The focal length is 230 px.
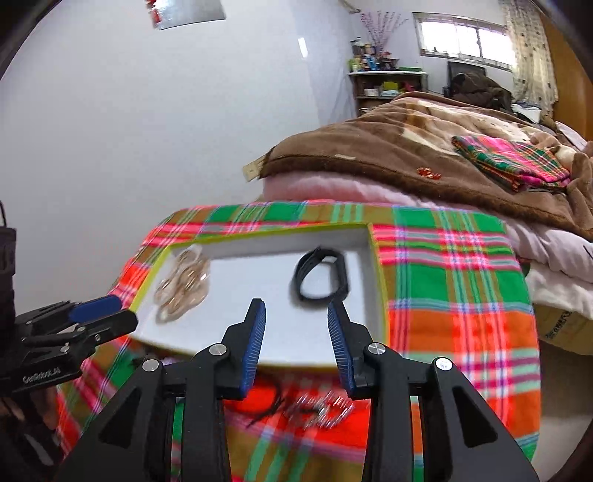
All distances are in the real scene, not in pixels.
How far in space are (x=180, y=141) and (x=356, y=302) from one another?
97.5 centimetres

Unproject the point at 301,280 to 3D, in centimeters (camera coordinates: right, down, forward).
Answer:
(0.6, 3.1, 22.5)

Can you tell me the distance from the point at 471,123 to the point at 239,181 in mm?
1154

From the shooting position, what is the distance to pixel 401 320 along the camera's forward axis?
17.5cm

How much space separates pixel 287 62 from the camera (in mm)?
1102

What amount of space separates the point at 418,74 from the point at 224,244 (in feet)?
7.224

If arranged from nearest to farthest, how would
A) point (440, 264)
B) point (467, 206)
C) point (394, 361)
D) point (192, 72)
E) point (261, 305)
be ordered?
point (394, 361)
point (261, 305)
point (440, 264)
point (467, 206)
point (192, 72)

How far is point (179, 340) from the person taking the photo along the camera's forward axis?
0.688 feet

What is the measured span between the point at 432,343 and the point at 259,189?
123.6 cm

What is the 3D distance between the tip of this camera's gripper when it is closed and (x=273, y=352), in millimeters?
79

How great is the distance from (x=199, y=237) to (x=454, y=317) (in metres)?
0.357

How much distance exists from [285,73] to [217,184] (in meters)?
0.850

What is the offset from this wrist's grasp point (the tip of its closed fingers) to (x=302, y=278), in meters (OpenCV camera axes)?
(0.007, -0.007, 0.100)

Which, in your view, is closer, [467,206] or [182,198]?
[467,206]

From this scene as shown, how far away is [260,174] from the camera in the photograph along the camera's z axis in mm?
525

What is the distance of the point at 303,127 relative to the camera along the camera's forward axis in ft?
4.636

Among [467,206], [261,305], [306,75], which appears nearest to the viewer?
[261,305]

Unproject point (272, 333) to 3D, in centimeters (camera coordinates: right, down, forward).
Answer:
(-2.0, 7.7, 19.7)

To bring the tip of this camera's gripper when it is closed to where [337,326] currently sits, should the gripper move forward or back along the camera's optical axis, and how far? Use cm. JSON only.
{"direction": "back", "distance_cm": 3.3}

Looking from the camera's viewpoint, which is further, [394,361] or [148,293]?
[148,293]

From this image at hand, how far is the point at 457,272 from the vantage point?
19.2cm

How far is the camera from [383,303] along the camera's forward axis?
0.535ft

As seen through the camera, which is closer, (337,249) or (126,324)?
(126,324)

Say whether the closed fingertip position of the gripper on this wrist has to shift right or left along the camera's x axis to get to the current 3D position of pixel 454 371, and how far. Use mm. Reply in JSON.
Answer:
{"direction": "right", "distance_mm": 55}

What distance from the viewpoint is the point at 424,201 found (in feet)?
1.159

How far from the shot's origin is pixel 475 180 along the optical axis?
1.158 feet

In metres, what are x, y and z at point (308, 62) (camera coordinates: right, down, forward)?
(0.097, -1.331, 1.233)
